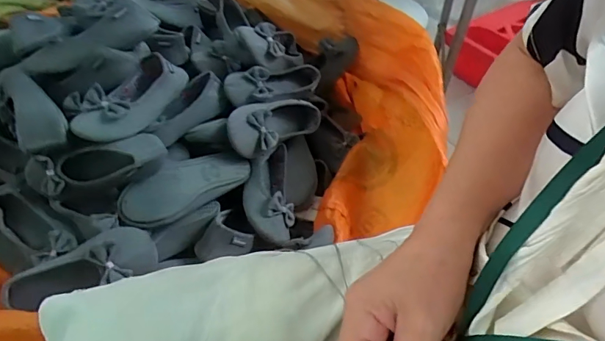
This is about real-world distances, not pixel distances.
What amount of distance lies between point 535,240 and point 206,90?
2.496ft

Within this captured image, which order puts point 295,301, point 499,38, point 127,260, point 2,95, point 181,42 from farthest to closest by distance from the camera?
point 499,38 > point 181,42 > point 2,95 > point 127,260 > point 295,301

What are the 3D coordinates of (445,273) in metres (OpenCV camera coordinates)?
(0.089, 0.064, 0.274)

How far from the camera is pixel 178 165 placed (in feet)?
2.600

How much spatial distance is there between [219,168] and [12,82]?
39.4cm

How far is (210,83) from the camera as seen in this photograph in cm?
88.7

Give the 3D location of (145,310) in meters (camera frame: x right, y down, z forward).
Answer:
(-0.118, 0.105, 0.332)

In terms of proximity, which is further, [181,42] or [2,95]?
[181,42]

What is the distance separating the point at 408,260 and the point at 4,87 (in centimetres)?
80.2

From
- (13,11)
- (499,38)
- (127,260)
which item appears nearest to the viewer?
(127,260)

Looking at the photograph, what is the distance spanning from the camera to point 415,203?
0.882 m

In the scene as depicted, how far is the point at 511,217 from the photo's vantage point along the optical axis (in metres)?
0.321

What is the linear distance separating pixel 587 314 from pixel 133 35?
0.854 metres

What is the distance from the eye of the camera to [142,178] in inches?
29.84

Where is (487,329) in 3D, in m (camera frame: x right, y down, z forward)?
(0.107, 0.092, 0.256)

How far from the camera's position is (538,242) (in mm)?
204

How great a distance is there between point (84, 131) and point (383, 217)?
1.847ft

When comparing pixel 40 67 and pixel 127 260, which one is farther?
pixel 40 67

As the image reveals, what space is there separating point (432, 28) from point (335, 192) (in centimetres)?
88.9

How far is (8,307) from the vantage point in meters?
0.649

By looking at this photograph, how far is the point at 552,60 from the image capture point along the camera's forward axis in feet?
1.037

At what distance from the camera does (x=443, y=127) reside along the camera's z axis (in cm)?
76.9

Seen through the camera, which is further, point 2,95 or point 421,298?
point 2,95
